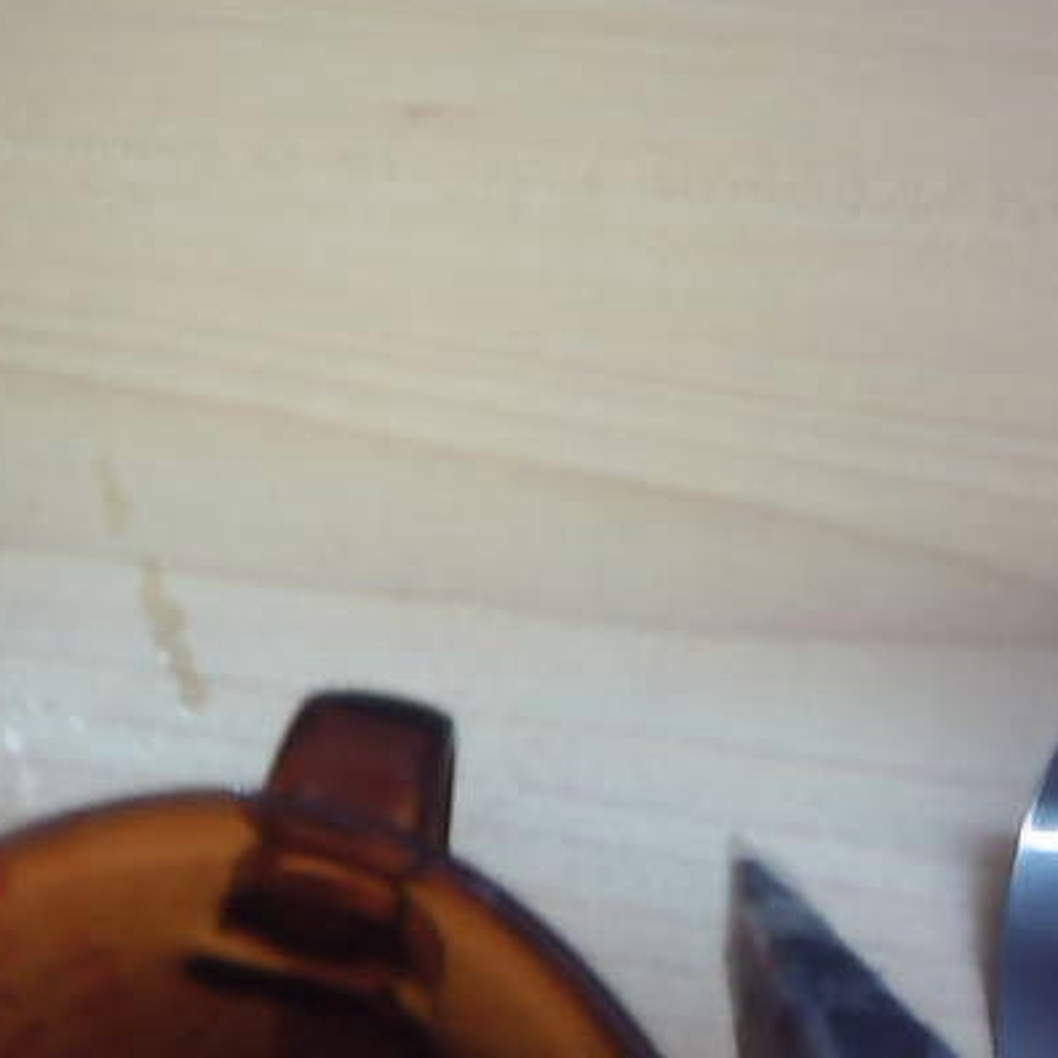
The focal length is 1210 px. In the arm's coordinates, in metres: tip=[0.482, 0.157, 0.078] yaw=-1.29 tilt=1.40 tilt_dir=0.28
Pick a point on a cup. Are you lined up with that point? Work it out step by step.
Cup: pixel (188, 952)
Spot straight below the gripper: (249, 885)
Error right in the image ≈ -0.002 m
Error up in the image ≈ -0.011 m
Image right, in the arm's axes = (cos(yaw), sin(yaw)) = (cos(-1.29), sin(-1.29)) = (0.277, -0.961)
Image up, in the arm's axes = (-sin(yaw), cos(yaw)) = (0.961, 0.277)
Move = error right * image right + error up * image up = -0.002 * (0.277, -0.961) + (-0.011) * (0.961, 0.277) = (-0.011, -0.001) m
Target = tip + move = (0.482, 0.157) + (-0.011, -0.001) = (0.471, 0.156) m
Distance to move = sqrt((-0.011)^2 + (-0.001)^2) = 0.011 m
Lined up (within 0.02 m)? 0.011 < 0.02, so yes
